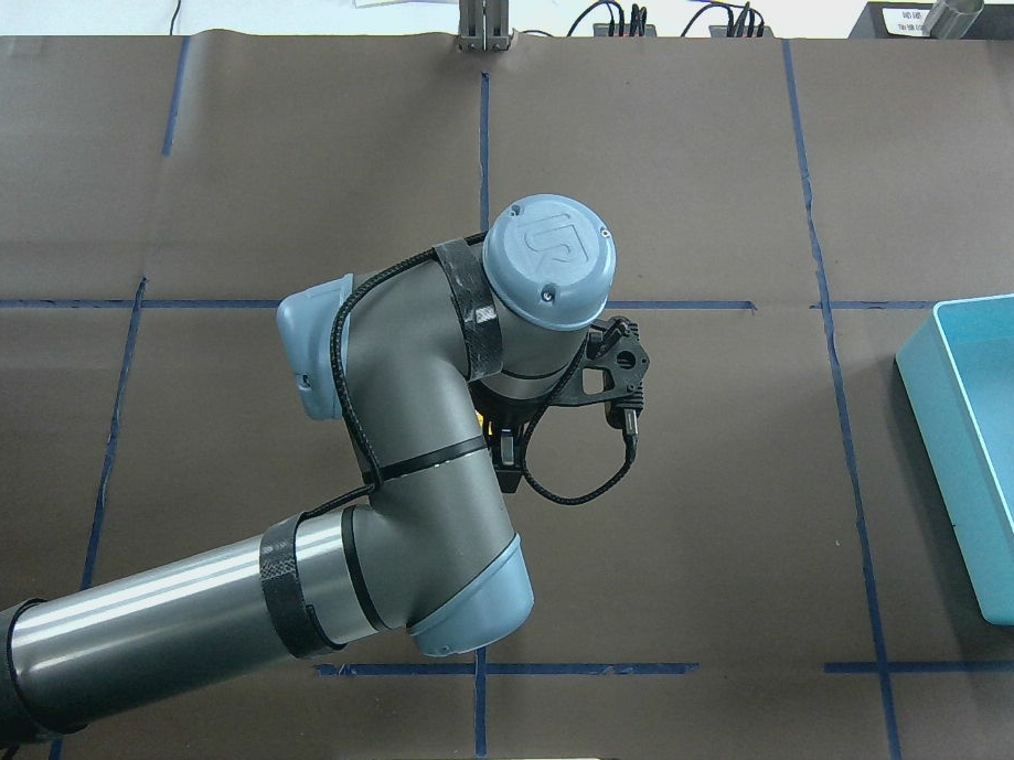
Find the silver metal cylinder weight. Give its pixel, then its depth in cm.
(949, 19), 107.9 cm
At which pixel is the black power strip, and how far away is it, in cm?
(747, 25), 112.7 cm
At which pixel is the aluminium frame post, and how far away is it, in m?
(482, 24), 0.988 m
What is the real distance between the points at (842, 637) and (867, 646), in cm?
2.6
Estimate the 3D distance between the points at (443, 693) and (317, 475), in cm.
25.9
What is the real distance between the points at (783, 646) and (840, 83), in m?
0.728
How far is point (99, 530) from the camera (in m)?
0.800
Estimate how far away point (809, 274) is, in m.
0.916
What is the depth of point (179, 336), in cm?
88.5
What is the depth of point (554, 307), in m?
0.425
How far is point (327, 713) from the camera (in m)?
0.739
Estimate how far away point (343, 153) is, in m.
0.977
